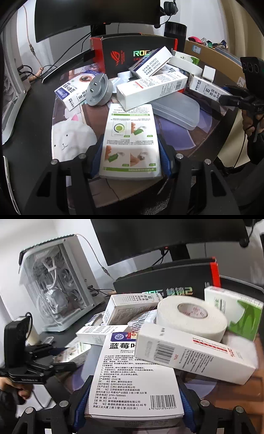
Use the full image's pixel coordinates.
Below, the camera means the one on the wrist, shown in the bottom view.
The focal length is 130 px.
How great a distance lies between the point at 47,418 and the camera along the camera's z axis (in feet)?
0.175

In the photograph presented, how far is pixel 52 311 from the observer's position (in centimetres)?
57.2

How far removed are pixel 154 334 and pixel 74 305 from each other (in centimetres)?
66.8

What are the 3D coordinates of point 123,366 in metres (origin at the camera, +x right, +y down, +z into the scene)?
(-0.008, 0.035, 0.108)

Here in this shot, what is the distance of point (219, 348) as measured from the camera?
0.315 feet

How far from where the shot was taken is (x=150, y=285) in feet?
0.853

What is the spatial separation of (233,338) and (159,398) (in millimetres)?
162

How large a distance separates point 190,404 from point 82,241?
1.192 meters

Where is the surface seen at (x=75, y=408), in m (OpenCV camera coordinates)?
(-0.036, 0.050, 0.063)

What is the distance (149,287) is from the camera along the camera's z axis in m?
0.265

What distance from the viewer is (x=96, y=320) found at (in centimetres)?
29.4

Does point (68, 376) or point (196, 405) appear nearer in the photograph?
point (196, 405)

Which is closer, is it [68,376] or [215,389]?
[215,389]

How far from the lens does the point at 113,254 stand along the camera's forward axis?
549 millimetres

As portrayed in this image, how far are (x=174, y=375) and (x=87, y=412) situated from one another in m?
0.077

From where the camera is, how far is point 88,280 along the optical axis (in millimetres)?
597

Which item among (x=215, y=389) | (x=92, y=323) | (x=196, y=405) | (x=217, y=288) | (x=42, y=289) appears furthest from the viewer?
(x=42, y=289)
